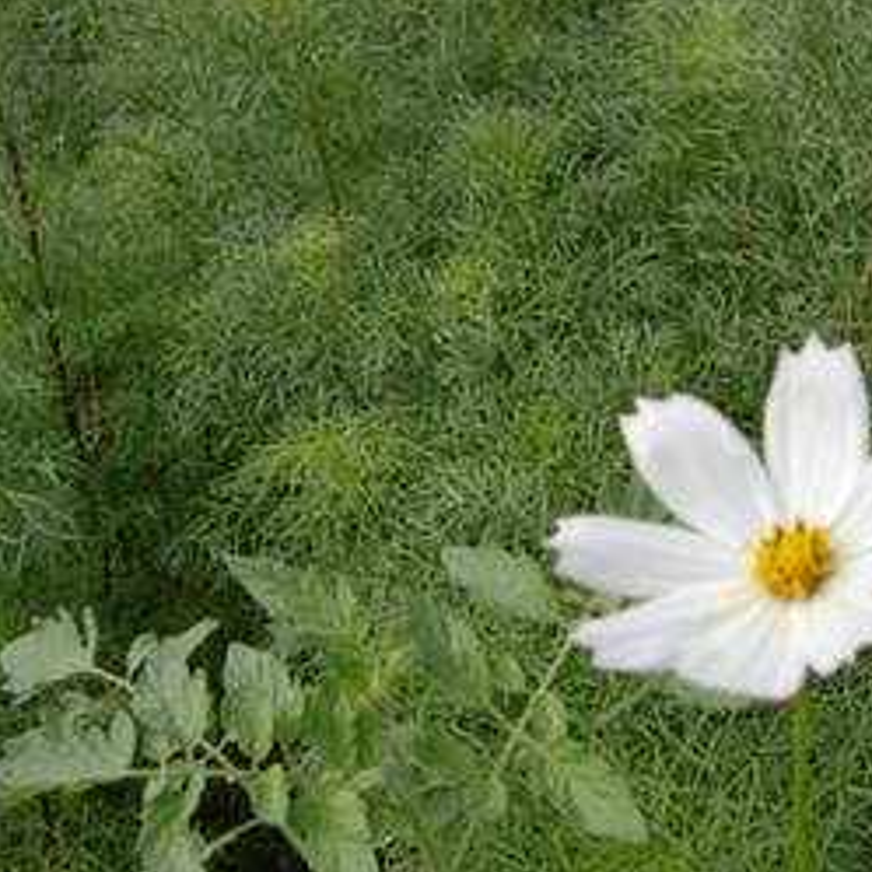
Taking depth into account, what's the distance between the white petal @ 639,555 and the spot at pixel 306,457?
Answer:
About 28.5 cm
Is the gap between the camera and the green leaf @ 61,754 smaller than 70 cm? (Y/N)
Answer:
Y
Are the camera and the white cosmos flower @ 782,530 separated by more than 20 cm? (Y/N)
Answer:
Y
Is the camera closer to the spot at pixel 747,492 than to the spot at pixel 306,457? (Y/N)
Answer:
Y
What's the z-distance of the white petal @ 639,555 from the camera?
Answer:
About 35.6 cm
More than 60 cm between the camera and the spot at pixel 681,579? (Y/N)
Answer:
N
